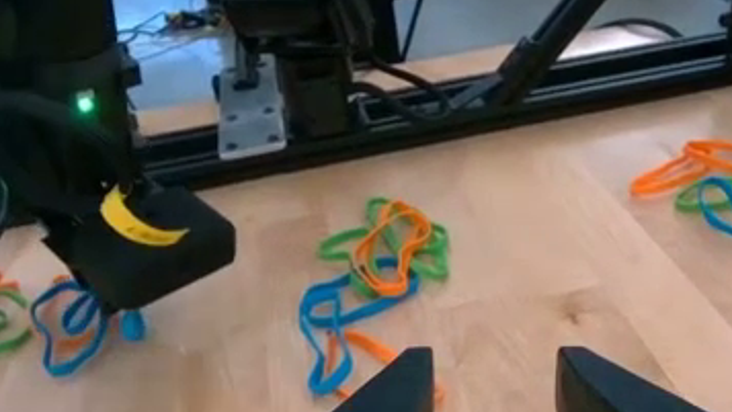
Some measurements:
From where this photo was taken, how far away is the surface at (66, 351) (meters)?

0.38 meters

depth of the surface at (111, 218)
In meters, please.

0.30 meters

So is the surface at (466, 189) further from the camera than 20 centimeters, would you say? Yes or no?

yes

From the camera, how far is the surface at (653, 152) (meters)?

0.47 meters

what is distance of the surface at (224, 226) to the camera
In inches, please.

12 inches

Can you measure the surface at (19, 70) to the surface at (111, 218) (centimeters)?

7 centimeters

